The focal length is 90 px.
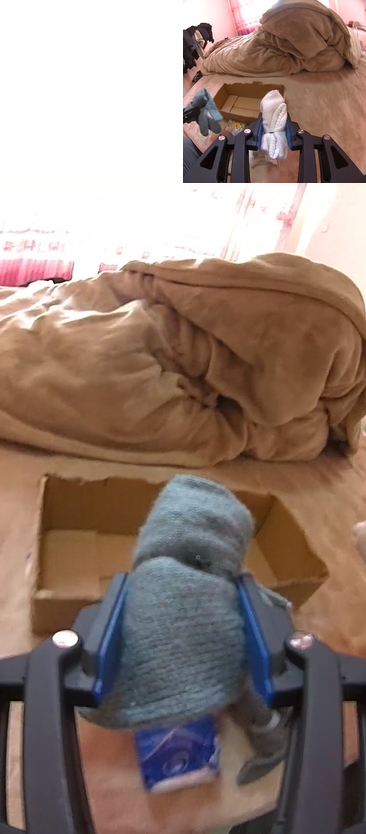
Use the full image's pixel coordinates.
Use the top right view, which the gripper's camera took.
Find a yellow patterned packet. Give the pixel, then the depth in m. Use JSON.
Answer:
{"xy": [236, 124], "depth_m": 0.231}

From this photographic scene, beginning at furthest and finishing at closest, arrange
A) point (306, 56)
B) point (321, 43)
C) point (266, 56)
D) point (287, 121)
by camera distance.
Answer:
1. point (266, 56)
2. point (306, 56)
3. point (321, 43)
4. point (287, 121)

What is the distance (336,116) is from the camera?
0.220 metres

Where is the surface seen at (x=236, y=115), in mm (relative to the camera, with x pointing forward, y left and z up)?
(205, 98, -62)

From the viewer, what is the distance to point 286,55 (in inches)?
16.20

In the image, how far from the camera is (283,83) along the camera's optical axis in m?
0.382

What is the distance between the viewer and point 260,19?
0.315 m

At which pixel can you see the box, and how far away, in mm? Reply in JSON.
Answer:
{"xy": [228, 95], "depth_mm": 349}

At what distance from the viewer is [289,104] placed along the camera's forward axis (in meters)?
0.293

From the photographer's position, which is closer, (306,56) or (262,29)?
(306,56)

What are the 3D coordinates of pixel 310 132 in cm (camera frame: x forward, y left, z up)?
(20.7, -10.1, -11.2)

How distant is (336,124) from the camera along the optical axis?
20.0 cm

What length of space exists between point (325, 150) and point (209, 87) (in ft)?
2.120

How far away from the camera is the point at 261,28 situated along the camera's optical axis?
0.484 m

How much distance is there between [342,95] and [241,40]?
30.75 inches

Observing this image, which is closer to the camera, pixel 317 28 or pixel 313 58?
pixel 317 28

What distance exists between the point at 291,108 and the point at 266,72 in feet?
0.798

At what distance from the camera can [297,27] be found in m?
0.227

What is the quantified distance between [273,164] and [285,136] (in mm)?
144
